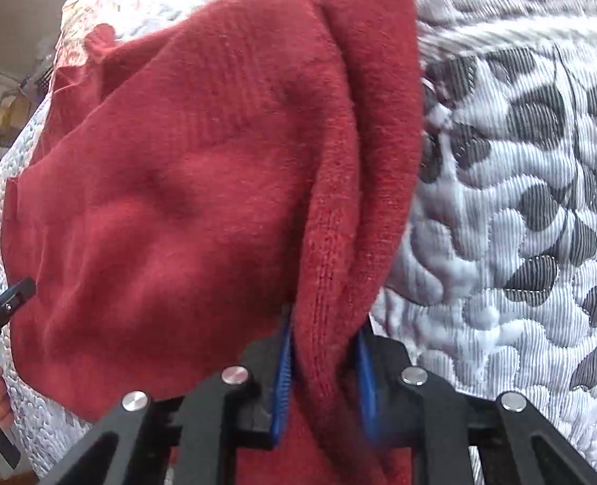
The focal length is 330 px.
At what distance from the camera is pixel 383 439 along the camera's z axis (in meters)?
0.068

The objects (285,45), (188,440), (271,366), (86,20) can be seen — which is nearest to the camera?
(188,440)

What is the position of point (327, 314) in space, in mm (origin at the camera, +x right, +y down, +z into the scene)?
(9, 24, 108)

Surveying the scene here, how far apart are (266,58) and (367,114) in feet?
0.183

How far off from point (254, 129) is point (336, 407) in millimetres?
120

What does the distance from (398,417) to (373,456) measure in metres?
0.046

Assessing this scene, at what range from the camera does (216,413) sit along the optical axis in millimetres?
69

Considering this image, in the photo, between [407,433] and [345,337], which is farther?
[345,337]

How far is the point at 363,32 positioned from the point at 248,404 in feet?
0.459

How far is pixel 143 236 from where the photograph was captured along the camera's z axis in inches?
6.50

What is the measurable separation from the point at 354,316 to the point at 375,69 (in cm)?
9.4

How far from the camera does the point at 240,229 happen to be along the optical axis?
0.466ft

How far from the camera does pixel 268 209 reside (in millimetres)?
139

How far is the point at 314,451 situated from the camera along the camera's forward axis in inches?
4.37

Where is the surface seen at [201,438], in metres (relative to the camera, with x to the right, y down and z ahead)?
(-0.022, 0.043, 0.062)

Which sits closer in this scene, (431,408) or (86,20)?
(431,408)

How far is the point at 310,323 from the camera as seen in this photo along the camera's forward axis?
107 mm

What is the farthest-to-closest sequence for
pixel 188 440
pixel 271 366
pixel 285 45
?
pixel 285 45 > pixel 271 366 > pixel 188 440

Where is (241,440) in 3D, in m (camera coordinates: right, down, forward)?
(-0.015, 0.049, 0.071)

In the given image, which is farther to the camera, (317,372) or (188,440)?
(317,372)

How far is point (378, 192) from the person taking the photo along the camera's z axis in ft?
0.391

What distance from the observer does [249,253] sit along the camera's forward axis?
143 mm

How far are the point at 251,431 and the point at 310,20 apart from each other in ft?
0.498
